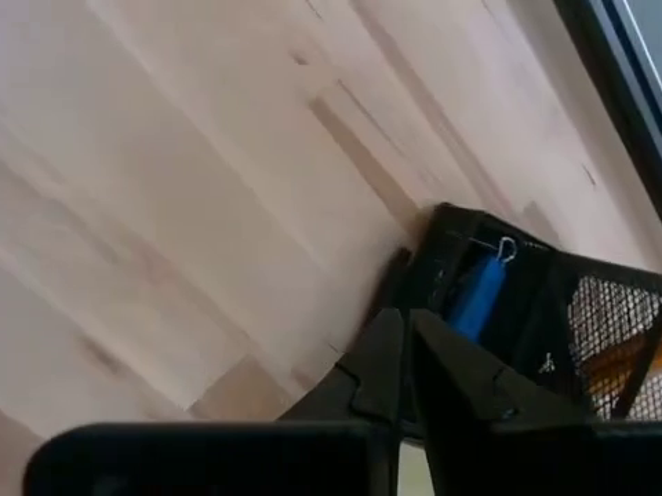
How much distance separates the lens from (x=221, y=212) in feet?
0.670

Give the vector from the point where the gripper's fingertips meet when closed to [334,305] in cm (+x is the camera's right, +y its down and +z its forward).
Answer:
(-1.8, 1.0, 11.9)

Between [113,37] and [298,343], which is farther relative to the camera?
[298,343]

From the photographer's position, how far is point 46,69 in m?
0.178

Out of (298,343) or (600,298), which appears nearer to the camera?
(600,298)

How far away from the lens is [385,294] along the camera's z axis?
233mm

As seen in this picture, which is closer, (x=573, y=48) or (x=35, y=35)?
(x=35, y=35)

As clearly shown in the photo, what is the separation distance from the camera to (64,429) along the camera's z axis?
0.200m

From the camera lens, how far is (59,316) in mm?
193

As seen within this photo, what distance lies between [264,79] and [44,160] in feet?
0.305

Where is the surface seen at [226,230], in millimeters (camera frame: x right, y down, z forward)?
(-46, -8, 206)

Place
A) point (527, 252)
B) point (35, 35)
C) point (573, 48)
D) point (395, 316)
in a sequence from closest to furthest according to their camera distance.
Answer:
point (395, 316), point (35, 35), point (527, 252), point (573, 48)

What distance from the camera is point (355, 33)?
0.207 metres

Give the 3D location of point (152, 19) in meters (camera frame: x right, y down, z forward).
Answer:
(-0.071, -0.091, 0.184)

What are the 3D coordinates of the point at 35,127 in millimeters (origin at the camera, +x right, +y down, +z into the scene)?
(-113, -46, 180)

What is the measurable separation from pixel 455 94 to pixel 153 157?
0.148 metres

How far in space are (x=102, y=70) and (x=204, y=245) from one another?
8.0 cm

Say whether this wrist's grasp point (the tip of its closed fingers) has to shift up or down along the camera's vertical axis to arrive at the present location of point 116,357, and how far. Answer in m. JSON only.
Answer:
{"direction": "down", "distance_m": 0.029}

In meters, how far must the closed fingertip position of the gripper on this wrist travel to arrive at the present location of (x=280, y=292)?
0.118

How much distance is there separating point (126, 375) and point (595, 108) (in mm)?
288

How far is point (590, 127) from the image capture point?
252mm

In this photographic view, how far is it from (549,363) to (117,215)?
20.0cm

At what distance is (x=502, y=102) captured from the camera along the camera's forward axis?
0.234 meters

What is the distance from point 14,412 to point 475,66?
0.264 metres

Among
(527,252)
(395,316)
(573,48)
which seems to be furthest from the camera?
(573,48)

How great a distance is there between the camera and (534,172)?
0.810 ft

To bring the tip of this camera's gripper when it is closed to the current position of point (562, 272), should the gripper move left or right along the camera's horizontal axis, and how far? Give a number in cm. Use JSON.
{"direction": "right", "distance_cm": 9.3}
